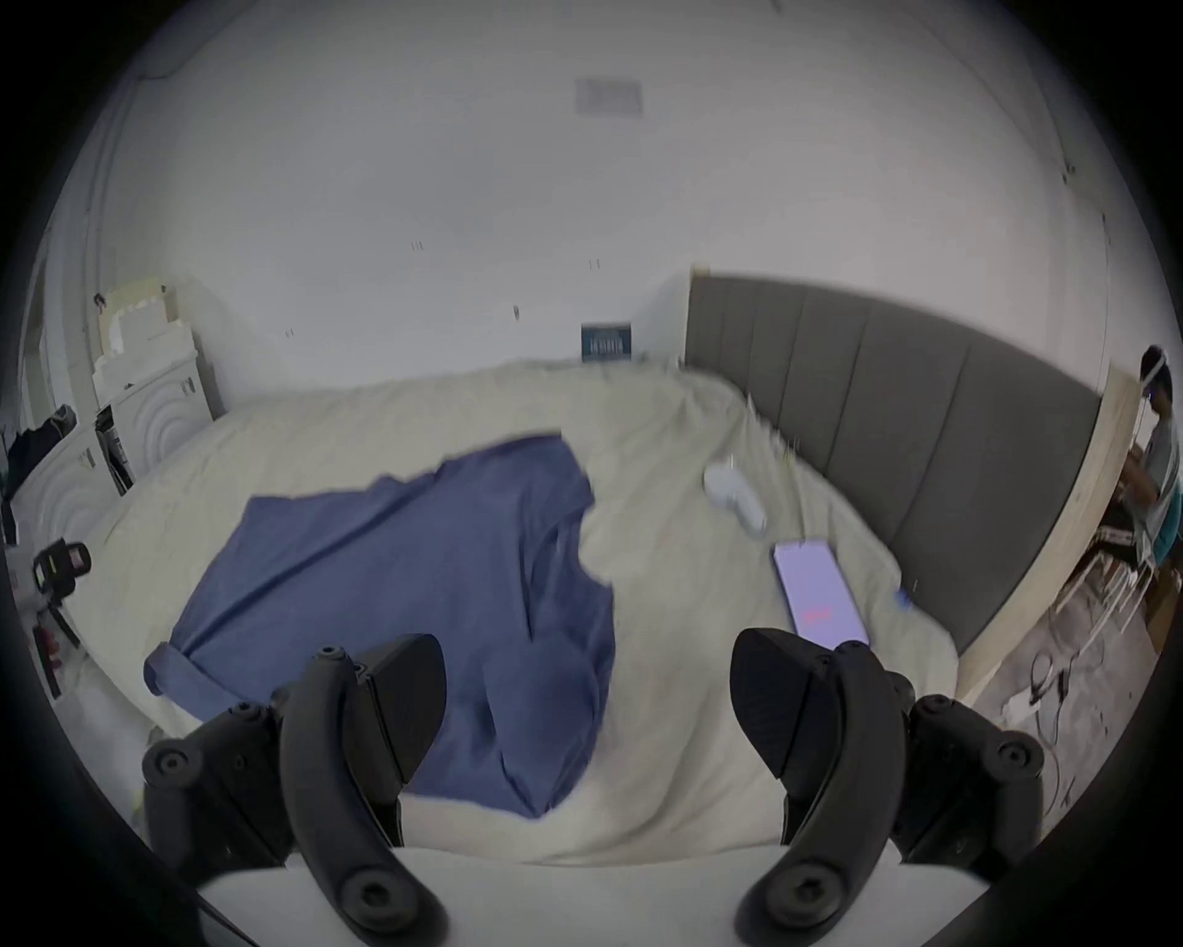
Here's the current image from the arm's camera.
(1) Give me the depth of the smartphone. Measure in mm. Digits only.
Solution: 303
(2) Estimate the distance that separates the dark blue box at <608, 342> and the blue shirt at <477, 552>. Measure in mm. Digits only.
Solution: 991
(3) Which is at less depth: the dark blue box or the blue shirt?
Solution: blue shirt
